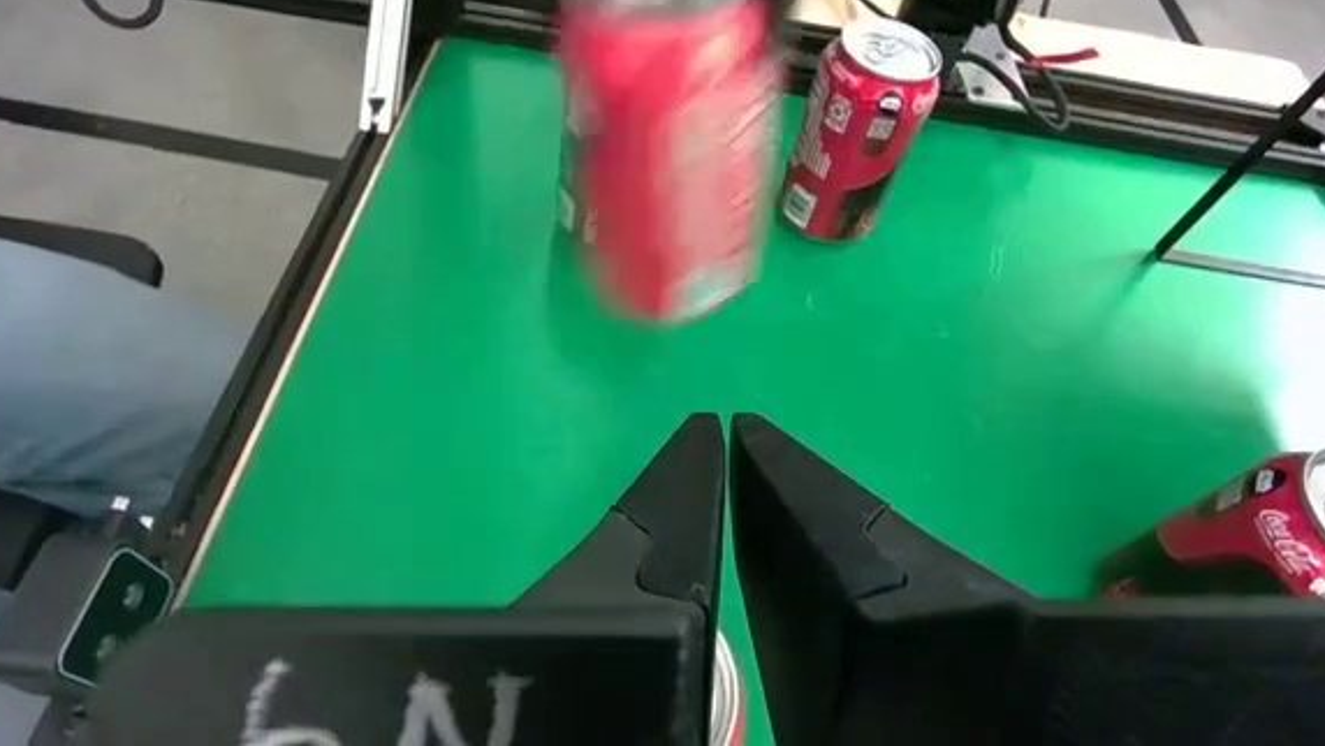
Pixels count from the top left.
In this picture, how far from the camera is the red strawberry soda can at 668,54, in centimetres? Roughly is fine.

20cm

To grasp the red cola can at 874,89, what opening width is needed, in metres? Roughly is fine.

0.06m

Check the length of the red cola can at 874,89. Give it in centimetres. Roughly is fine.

13cm

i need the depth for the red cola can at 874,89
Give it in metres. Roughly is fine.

0.38m

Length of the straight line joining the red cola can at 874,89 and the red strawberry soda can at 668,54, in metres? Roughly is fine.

0.22m

